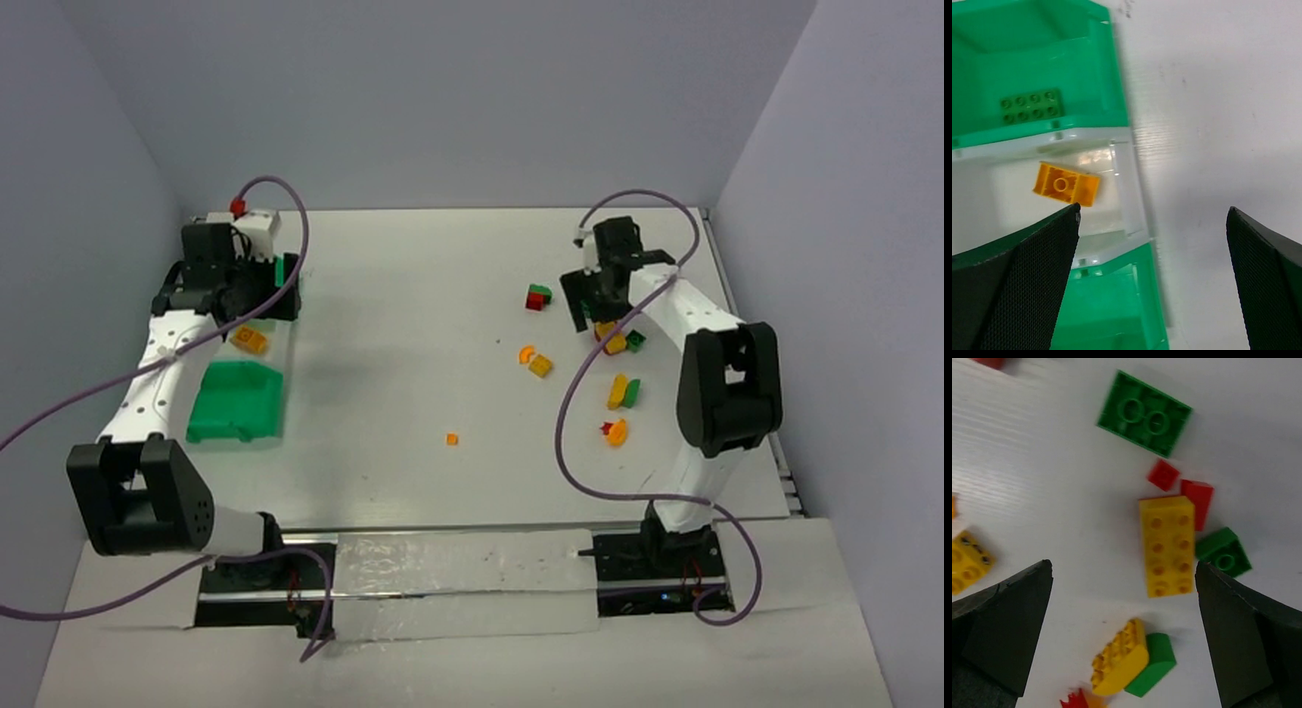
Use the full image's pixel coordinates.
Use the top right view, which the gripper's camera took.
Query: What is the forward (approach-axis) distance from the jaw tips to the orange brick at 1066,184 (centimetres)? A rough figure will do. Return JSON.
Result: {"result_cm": 9}
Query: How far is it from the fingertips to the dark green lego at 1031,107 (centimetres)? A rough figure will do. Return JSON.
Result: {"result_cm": 23}
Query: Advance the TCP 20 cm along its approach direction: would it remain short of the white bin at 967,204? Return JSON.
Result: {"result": false}
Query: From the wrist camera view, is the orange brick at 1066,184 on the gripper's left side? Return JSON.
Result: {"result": true}
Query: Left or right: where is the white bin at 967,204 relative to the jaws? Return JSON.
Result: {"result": "left"}
